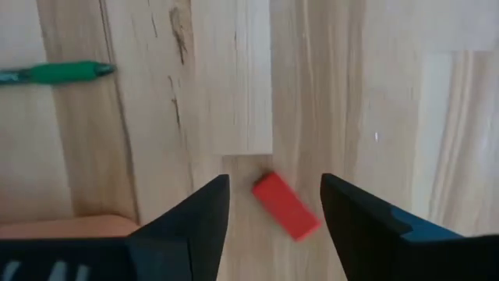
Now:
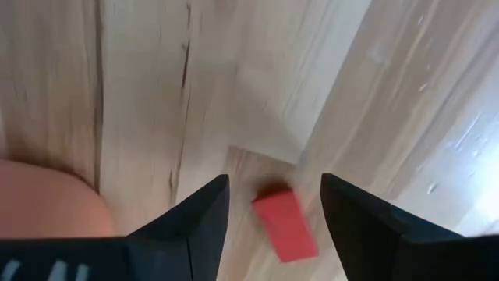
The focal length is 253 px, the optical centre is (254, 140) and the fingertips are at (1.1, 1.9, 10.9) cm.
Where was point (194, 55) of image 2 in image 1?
[181, 105]
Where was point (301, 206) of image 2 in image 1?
[288, 183]
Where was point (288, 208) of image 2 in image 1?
[279, 187]
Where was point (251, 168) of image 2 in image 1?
[242, 167]
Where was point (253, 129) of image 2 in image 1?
[233, 138]
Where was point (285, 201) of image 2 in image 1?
[274, 182]
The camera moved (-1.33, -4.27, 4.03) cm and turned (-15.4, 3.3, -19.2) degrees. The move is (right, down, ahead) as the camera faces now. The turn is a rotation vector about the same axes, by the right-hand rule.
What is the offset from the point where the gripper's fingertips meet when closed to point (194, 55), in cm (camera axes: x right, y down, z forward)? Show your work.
Same point in image 1: (181, 105)
Lens distortion: small
With the camera's turn undone = (181, 105) rotated by (15.4, -3.3, 19.2) degrees = (187, 3)
Shift in y = 3 - 55 = -52 px
Pixels from centre = 3 - 140 = -137 px
Depth = (focal length · move down - pixels from centre · move ahead) / shift = (253 · (-4.27) - (-137) · 4.03) / (-52) = (-1080.31 - (-552.11)) / (-52) = -528.2 / (-52) = 10.2 cm
Right of the camera = (x - centre x) · depth / focal length = (194 - 254) · 10.2 / 253 = -2.4 cm
Down from the camera = (y - centre y) · depth / focal length = (55 - 140) · 10.2 / 253 = -3.4 cm
Offset = (right, down, depth) - fingertips = (-2.4, -3.4, 10.2) - (1.1, 1.9, 10.9) = (-3.5, -5.3, -0.7) cm
Would closing now pinch that exact spot? no
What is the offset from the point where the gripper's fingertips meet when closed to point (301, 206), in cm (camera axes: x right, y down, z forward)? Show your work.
Same point in image 1: (288, 183)
Lens distortion: small
With the camera's turn undone = (288, 183) rotated by (15.4, -3.3, 19.2) degrees = (269, 122)
Shift in y = 122 - 206 = -84 px
Pixels from centre = 122 - 140 = -18 px
Depth = (focal length · move down - pixels from centre · move ahead) / shift = (253 · (-4.27) - (-18) · 4.03) / (-84) = (-1080.31 - (-72.54)) / (-84) = -1007.77 / (-84) = 12.0 cm
Right of the camera = (x - centre x) · depth / focal length = (301 - 254) · 12.0 / 253 = 2.2 cm
Down from the camera = (y - centre y) · depth / focal length = (206 - 140) · 12.0 / 253 = 3.1 cm
Offset = (right, down, depth) - fingertips = (2.2, 3.1, 12.0) - (1.1, 1.9, 10.9) = (1.1, 1.2, 1.1) cm
Would closing now pinch that exact spot? maybe
